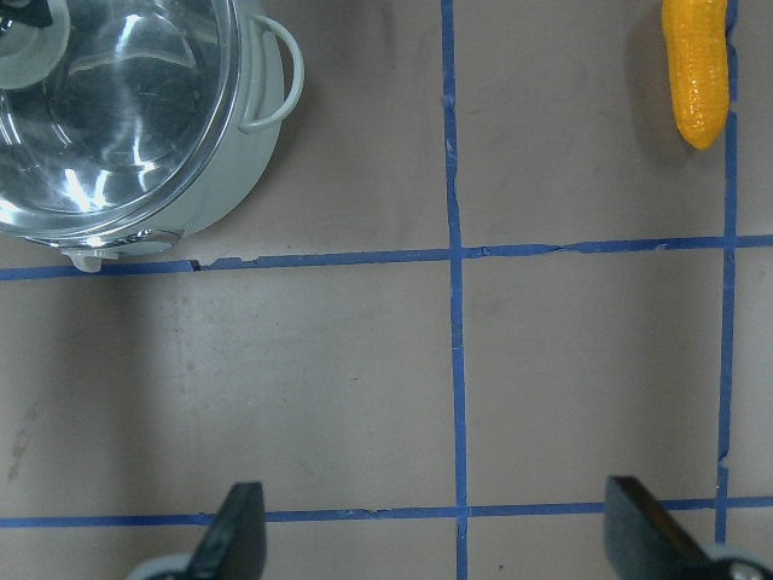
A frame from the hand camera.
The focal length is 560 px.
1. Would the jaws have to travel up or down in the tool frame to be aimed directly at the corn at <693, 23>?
up
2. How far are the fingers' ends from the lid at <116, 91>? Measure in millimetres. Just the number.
396
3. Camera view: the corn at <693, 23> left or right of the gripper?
right
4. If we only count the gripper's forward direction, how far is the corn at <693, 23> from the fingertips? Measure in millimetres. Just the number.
290
